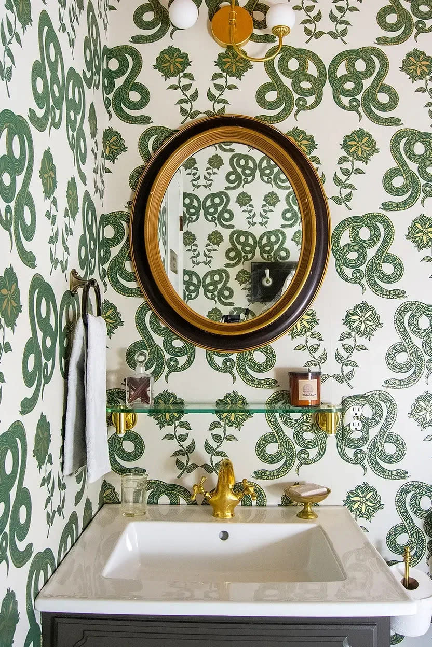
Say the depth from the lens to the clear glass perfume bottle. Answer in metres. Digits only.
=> 1.97
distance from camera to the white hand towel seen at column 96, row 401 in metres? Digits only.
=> 1.77
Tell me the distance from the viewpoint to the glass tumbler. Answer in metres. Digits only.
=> 1.96
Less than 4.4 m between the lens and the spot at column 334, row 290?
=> Yes.
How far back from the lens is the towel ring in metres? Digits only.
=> 1.77
